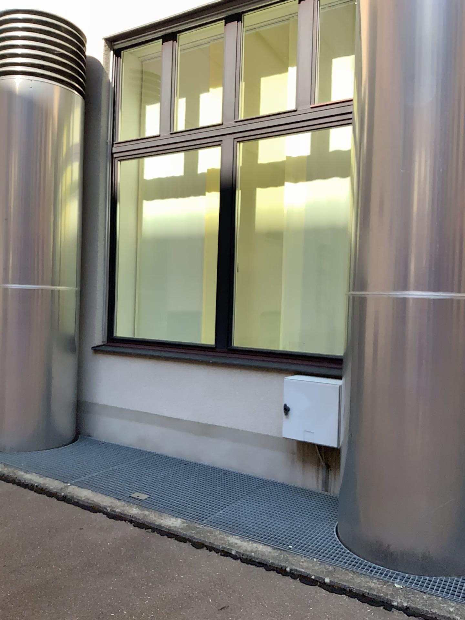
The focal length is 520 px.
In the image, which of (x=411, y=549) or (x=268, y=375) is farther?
(x=268, y=375)

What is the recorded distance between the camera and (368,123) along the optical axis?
2564mm

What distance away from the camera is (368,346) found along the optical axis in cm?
256

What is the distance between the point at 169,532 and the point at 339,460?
1248mm

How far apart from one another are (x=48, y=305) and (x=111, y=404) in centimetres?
105

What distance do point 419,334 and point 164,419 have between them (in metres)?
2.50

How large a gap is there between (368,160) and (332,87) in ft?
6.26

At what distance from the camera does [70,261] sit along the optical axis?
4391mm

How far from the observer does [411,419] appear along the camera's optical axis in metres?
2.44

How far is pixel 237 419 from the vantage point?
394cm

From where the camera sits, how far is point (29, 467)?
3.74m

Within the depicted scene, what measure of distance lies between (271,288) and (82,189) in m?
1.97

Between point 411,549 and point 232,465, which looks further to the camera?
point 232,465

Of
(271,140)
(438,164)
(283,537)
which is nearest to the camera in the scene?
(438,164)

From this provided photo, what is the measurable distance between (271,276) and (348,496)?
2164mm

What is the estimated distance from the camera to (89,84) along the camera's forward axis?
15.2ft

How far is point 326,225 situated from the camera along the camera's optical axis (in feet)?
13.6

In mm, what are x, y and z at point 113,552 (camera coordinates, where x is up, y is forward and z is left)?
(-1238, 2629, 607)

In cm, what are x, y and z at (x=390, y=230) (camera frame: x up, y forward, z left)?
(38, 249, -75)

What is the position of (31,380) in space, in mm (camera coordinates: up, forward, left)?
(-586, 4211, 1642)

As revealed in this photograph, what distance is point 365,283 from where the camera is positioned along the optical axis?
2.60 m

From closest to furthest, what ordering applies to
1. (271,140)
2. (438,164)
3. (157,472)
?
(438,164) → (157,472) → (271,140)

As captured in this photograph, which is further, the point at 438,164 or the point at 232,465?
the point at 232,465
